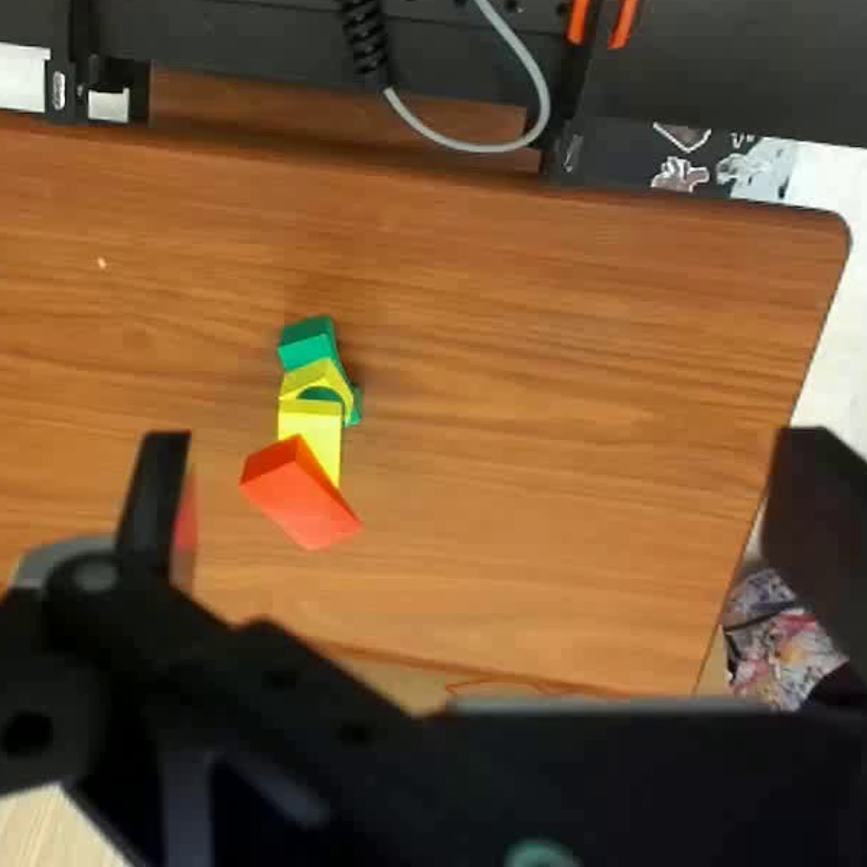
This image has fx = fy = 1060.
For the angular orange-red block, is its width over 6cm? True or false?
False.
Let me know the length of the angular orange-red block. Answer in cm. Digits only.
5.6
